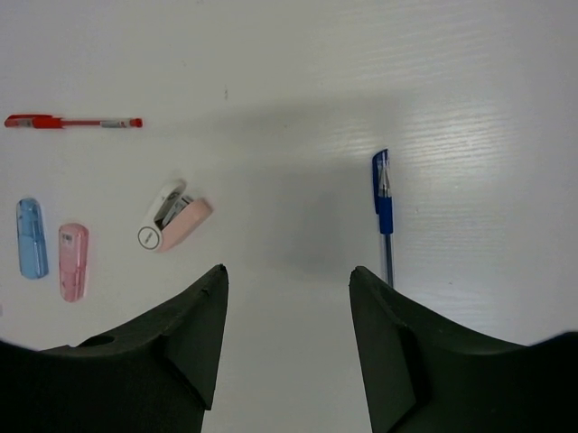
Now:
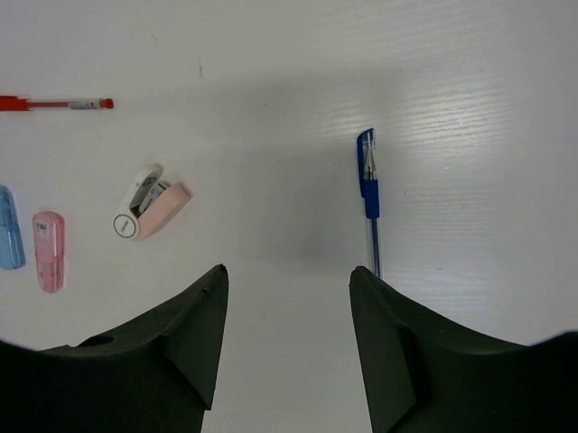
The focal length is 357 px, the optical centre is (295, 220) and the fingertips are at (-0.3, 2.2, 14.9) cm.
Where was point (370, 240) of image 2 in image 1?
[384, 255]
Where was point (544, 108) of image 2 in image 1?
[549, 132]
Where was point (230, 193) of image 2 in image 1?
[250, 208]
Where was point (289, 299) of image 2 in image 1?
[300, 309]
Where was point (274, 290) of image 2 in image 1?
[286, 301]
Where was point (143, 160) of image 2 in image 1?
[168, 175]
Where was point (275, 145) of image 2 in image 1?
[293, 164]
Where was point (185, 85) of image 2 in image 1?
[210, 107]
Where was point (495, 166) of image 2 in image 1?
[503, 186]
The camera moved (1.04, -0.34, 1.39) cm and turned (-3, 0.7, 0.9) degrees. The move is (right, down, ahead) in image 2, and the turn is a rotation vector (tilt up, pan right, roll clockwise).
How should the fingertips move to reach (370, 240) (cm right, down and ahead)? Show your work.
Same point in image 1: (384, 255)
Lens distortion: small
With the camera's turn undone = (384, 255) rotated by (3, -0.7, -0.9) degrees = (379, 235)
Parallax in x = 379 − 370 = 9 px, too small to triangulate
Depth ≈ 27.8 cm
Right of the camera = (x − centre x) × depth / focal length = (370 − 295) × 27.8 / 357 = 5.8 cm
Down from the camera = (y − centre y) × depth / focal length = (240 − 220) × 27.8 / 357 = 1.6 cm
From the fingertips = (right, down, depth) − fingertips = (5.8, 1.6, 27.8) − (-0.3, 2.2, 14.9) = (6.1, -0.6, 12.9) cm
Is that point where the fingertips would close? no
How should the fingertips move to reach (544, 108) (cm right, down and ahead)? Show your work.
Same point in image 1: (549, 132)
Lens distortion: small
With the camera's turn undone = (549, 132) rotated by (3, -0.7, -0.9) degrees = (545, 109)
Parallax in x = 545 − 544 = 1 px, too small to triangulate
Depth ≈ 23.0 cm
Right of the camera ≈ 16.3 cm
Down from the camera ≈ -7.4 cm
From the fingertips = (right, down, depth) − fingertips = (16.3, -7.4, 23.0) − (-0.3, 2.2, 14.9) = (16.6, -9.6, 8.1) cm
Is that point where the fingertips would close? no
